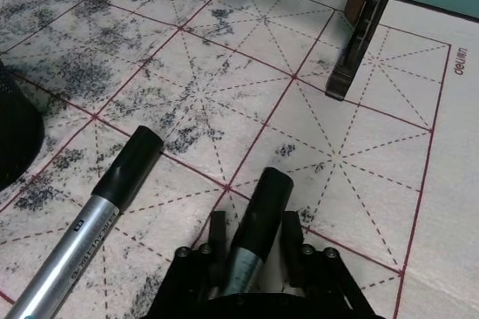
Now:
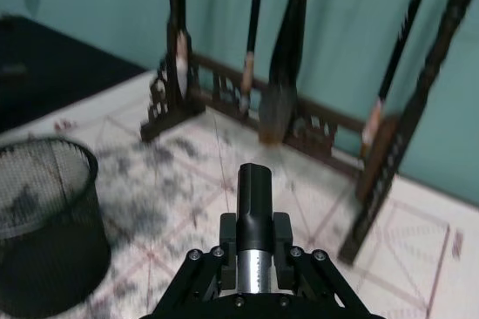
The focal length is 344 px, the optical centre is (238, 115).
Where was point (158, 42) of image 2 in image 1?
out of view
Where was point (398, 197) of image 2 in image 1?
[392, 18]
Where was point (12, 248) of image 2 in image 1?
out of view
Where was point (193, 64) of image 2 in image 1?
out of view
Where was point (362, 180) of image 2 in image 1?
out of view
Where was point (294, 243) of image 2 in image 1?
[274, 81]
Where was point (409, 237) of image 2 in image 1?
[407, 60]
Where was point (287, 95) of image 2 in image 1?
out of view
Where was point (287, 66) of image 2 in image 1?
out of view
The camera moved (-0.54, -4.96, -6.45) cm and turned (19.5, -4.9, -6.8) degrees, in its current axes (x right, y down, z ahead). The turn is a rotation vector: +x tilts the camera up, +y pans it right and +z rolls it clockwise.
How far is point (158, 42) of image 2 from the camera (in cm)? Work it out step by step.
In image 1: out of view, so can't triangulate
Estimated depth ≈ 55.0 cm
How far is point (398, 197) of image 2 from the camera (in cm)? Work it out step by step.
In image 1: (392, 18)
Lens distortion: small
Corrected for the turn = (392, 18) rotated by (-19.5, 4.9, 6.8) degrees = (428, 157)
Shift in y = 157 - 197 = -40 px
Pixels from centre = 157 - 115 = 42 px
Depth = (focal length × move down - pixels from centre × move ahead) / shift = (344 × (-4.96) - 42 × (-6.45)) / (-40) = (-1706.24 - (-270.9)) / (-40) = -1435.34 / (-40) = 35.9 cm
